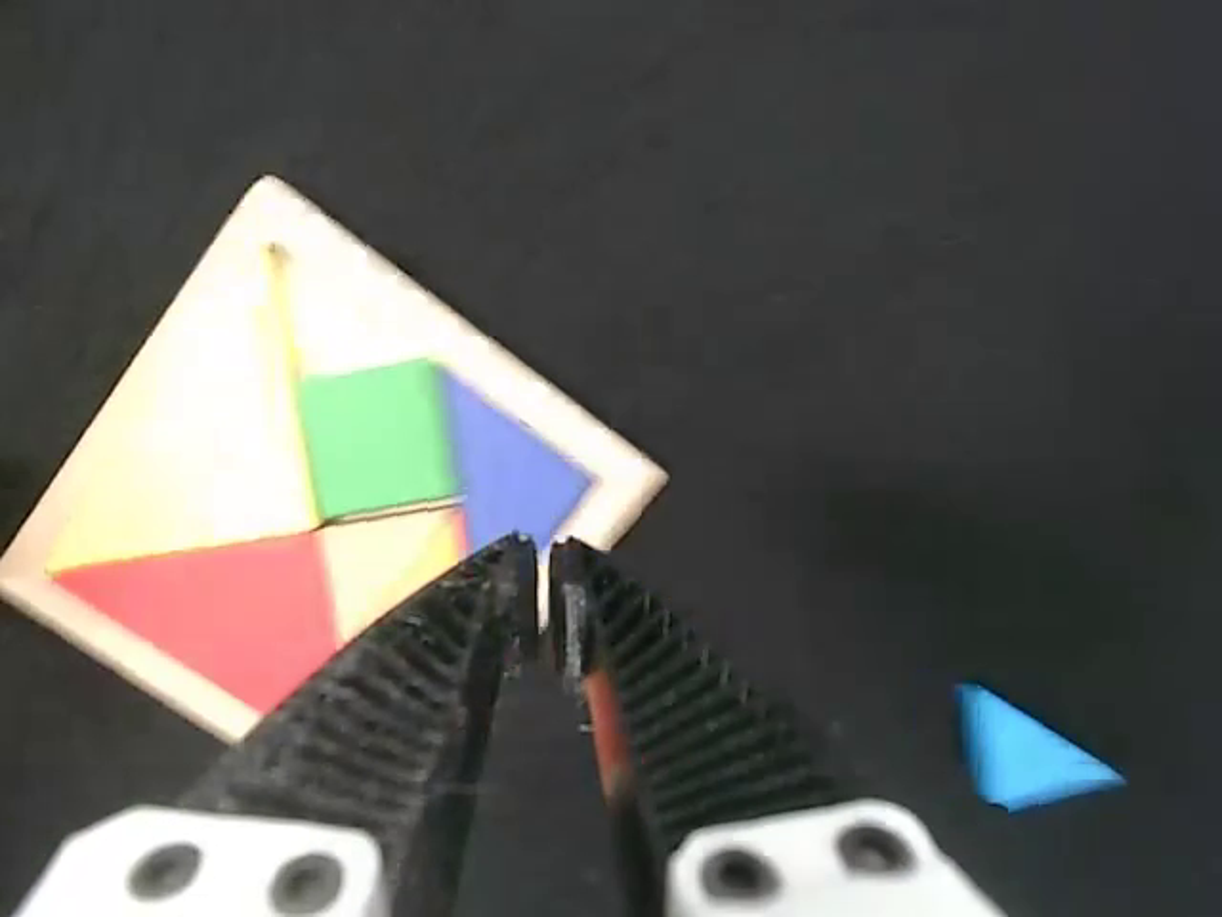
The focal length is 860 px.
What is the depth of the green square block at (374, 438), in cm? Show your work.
Real span ≈ 3.6 cm
Edge pixels: (308, 450), (445, 426)
Span in pixels = √((445 − 308)² + (450 − 426)²) = 139 px
Distance from the camera = focal length × real span / span in pixels = 860 × 3.6 / 139 = 22.3 cm
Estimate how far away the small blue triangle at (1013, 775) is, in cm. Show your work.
Real span ≈ 2.7 cm
Edge pixels: (996, 803), (1046, 726)
Span in pixels = √((1046 − 996)² + (803 − 726)²) = 92 px
Distance from the camera = focal length × real span / span in pixels = 860 × 2.7 / 92 = 25.2 cm
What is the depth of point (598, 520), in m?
0.23
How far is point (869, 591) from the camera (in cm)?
23.9
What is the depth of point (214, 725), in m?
0.23
